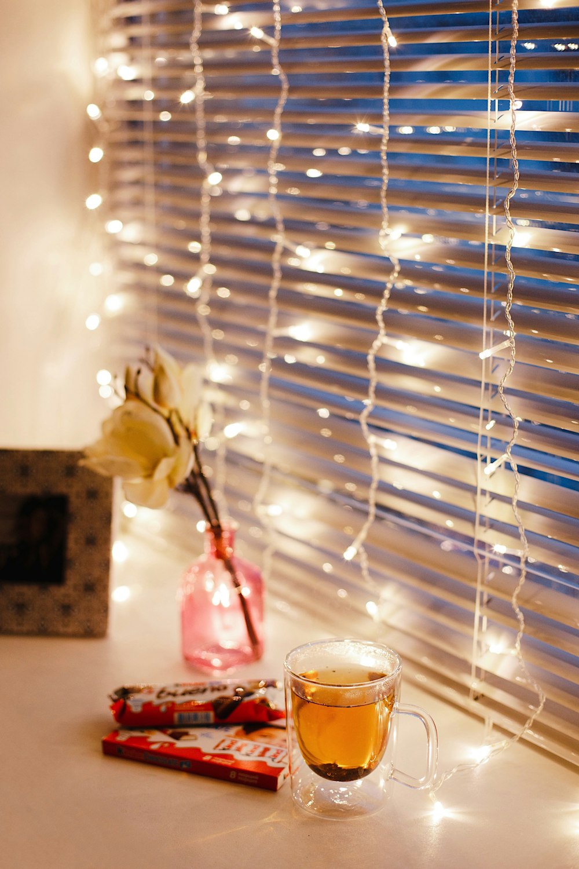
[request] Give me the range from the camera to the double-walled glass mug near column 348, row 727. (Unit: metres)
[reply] 0.920 m
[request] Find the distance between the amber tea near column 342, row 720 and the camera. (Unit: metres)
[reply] 0.919 m
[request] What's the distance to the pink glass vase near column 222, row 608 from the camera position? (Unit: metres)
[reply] 1.153 m
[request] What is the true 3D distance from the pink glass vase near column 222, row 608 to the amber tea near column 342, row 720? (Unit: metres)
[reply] 0.255 m
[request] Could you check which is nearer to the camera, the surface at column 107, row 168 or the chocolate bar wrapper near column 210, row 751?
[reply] the chocolate bar wrapper near column 210, row 751
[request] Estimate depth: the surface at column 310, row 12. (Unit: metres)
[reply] 1.080 m
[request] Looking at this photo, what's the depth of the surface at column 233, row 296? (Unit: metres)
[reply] 1.234 m
